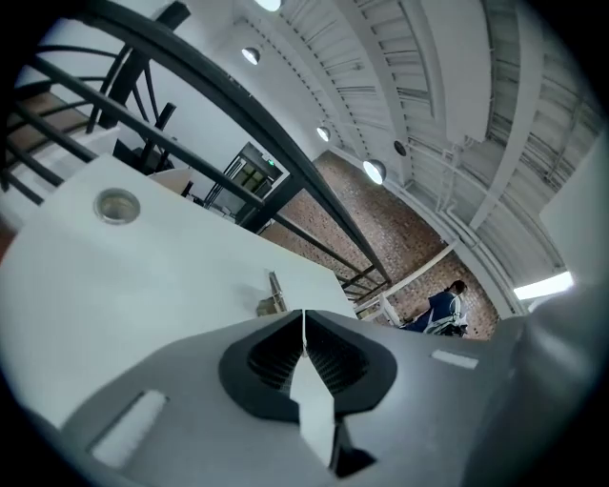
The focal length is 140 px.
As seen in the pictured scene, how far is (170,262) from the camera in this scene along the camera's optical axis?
0.15m

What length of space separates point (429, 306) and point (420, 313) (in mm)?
128

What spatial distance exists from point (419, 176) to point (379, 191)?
1077mm

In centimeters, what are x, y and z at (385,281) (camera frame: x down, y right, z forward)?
(75.2, 159.0, 258.6)

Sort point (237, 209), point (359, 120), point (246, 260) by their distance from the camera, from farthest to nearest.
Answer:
point (237, 209) > point (359, 120) > point (246, 260)

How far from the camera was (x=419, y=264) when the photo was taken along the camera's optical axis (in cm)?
245.3

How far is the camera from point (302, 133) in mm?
4671

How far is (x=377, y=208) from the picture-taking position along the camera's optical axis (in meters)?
3.38

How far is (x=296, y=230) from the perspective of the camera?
676 mm

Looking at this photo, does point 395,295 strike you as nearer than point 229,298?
No

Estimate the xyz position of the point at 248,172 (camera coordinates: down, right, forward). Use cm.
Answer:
(-431.2, -338.0, 784.5)

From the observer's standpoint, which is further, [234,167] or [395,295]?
[234,167]

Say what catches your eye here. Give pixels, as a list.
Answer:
- person (441,308)
- small clip (274,295)

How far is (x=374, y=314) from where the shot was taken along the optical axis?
1.62m

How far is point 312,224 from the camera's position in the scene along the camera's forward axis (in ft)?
14.54

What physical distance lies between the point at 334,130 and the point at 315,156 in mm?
1334

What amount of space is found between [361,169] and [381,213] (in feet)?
5.77

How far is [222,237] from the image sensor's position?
0.26 metres
